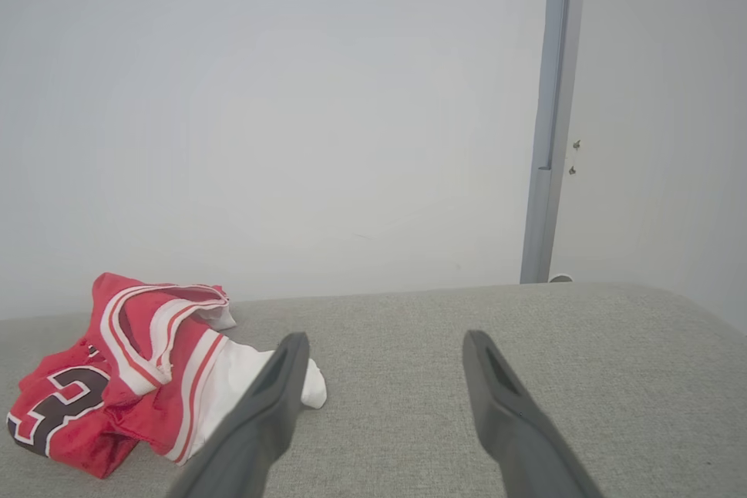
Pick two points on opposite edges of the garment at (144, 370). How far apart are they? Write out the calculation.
True size ≈ 17.0 cm
Edge pixels: (74, 466), (207, 286)
Apparent size = sqrt((207 - 74)^2 + (466 - 286)^2) = 224 px
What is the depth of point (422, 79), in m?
0.497
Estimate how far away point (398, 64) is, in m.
0.489
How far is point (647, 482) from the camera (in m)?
0.208
